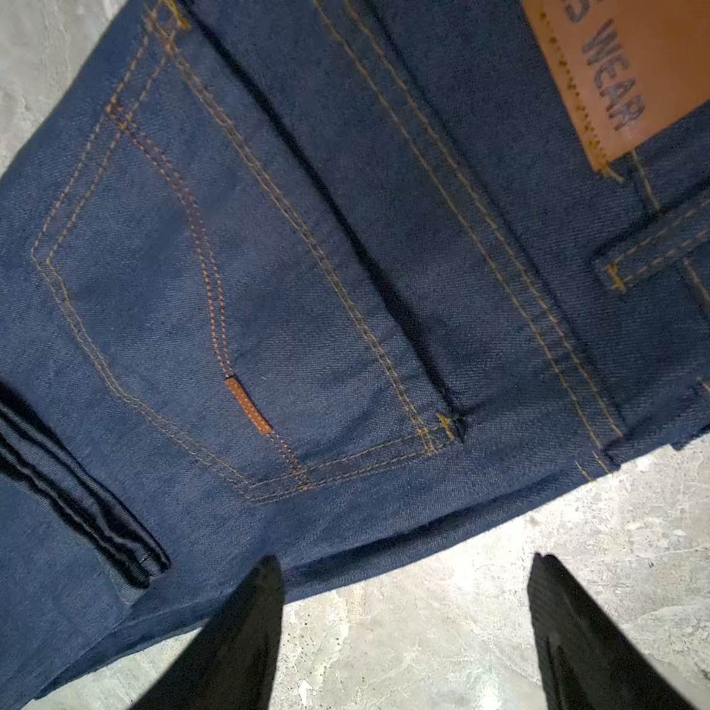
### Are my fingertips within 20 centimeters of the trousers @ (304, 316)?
Yep.

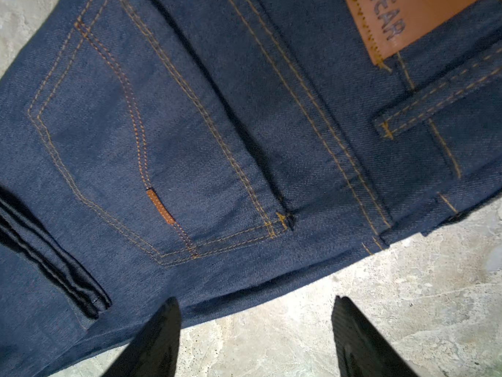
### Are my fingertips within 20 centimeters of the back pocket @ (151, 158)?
Yep.

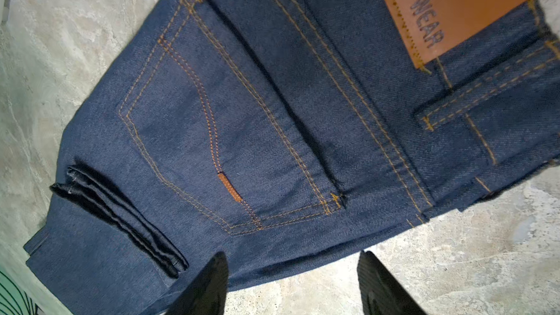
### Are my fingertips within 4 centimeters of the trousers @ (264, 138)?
Nope.

